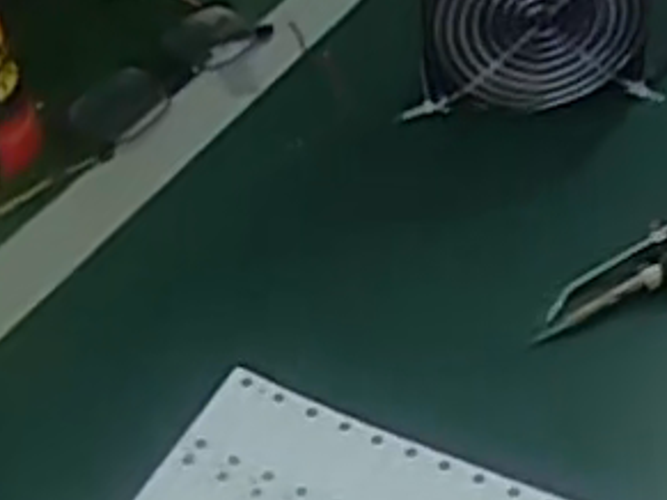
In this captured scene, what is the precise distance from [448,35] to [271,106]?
0.105 m

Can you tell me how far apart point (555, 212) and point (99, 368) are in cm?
25.8

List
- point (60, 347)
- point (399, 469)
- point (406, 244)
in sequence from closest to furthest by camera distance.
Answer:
point (399, 469), point (60, 347), point (406, 244)

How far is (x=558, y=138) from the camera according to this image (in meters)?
0.739

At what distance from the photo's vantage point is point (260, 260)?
0.713 meters

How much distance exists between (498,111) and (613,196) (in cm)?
8.4

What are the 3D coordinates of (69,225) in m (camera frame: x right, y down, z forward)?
(-0.136, -0.013, 0.729)

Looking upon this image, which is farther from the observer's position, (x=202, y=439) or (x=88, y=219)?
(x=88, y=219)

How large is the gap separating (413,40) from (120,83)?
0.533 feet

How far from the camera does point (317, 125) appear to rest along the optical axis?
747mm

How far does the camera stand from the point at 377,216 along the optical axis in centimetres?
73.1

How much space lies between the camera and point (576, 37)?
722 mm

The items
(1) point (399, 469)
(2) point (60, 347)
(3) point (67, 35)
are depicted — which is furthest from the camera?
(3) point (67, 35)

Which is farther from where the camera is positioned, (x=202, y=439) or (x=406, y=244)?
(x=406, y=244)

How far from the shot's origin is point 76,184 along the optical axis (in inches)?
28.43

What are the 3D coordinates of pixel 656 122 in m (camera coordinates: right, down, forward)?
(0.187, -0.074, 0.760)

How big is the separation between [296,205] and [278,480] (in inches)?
7.48

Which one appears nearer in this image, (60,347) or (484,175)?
(60,347)

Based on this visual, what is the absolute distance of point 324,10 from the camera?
2.723 feet

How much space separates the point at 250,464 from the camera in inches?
22.59

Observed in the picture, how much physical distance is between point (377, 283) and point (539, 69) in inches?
5.83

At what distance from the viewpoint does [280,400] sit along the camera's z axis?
59.5cm

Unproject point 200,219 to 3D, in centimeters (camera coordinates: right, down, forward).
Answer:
(-6.6, -1.6, 69.7)
